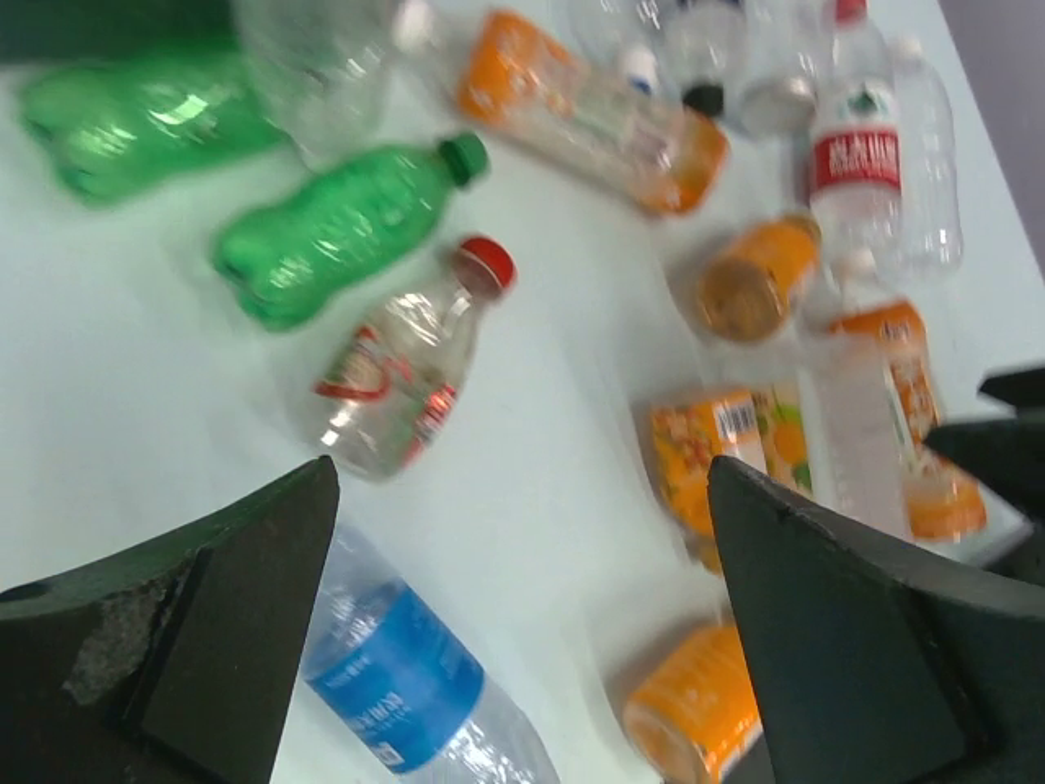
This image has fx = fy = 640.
> From the camera's view, the orange bottle at (647, 147) is not on which side of the green bottle at (361, 216): left or right?
left
> Is the orange bottle at (647, 147)'s pixel column index in the image lower than the green bottle at (361, 216)'s?
no
